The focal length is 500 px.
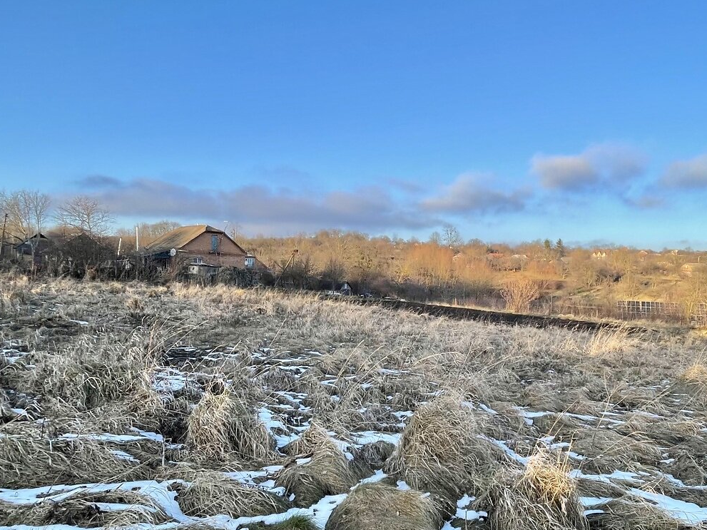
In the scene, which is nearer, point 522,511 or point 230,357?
point 522,511

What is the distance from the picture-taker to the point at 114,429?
506cm

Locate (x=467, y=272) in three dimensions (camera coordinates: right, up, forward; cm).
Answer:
(1002, -74, 4203)

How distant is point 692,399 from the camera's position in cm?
722

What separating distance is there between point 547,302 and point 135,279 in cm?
2217

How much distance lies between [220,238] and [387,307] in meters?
34.4

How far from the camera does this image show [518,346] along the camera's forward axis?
1121cm

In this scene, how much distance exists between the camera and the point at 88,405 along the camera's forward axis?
5702mm

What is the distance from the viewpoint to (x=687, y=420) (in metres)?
5.77

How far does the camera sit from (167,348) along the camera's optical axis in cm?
866

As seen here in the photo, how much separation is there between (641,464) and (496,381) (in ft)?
11.0

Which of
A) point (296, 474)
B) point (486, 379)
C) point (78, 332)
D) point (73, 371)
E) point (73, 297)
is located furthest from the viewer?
point (73, 297)

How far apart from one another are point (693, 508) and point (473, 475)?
5.79 ft

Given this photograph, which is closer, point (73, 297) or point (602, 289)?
point (73, 297)

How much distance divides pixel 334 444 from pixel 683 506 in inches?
118

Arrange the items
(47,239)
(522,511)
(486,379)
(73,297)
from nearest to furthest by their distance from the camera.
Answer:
(522,511) < (486,379) < (73,297) < (47,239)

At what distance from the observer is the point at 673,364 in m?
10.2

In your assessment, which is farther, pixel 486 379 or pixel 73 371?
pixel 486 379

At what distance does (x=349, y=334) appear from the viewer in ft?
38.4

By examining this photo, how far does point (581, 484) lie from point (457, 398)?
1.54 metres

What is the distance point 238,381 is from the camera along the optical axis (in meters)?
6.36

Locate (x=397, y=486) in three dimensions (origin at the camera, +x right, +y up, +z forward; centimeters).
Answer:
(39, -185, 406)

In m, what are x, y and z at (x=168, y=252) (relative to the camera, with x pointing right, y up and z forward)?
(-16.66, 0.88, 50.02)
